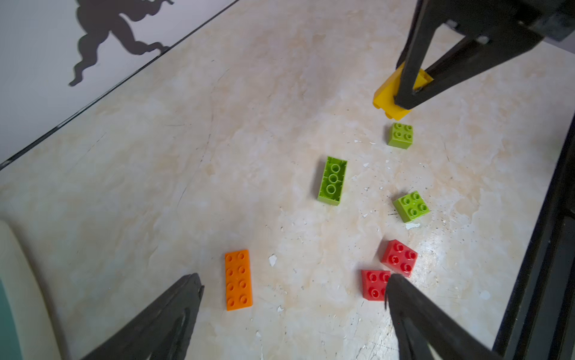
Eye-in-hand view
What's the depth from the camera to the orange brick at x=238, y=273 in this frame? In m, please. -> 0.263 meters
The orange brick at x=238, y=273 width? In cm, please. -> 3.3 centimeters
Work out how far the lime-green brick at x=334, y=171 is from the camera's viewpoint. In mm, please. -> 311 millimeters
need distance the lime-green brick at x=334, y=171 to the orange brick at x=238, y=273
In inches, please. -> 7.5 inches
